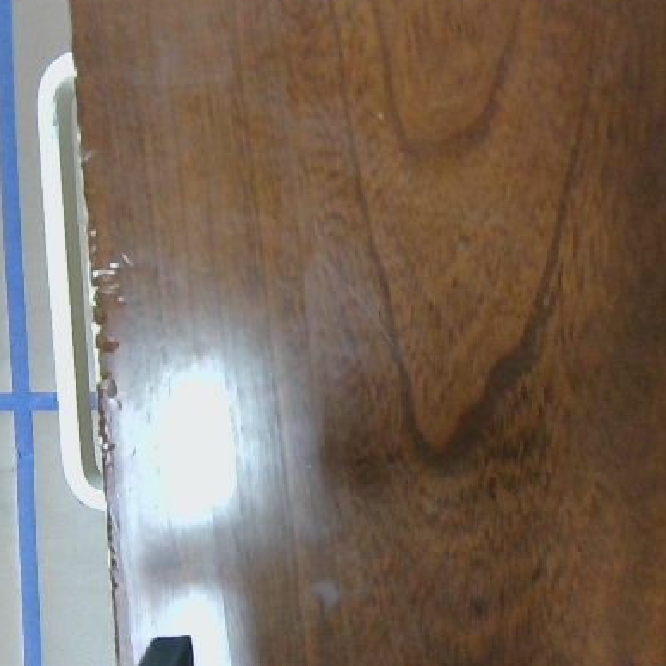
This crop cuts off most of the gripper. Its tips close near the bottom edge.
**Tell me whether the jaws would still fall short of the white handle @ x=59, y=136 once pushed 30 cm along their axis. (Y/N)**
N

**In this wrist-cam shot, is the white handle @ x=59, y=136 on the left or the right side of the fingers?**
That's left.

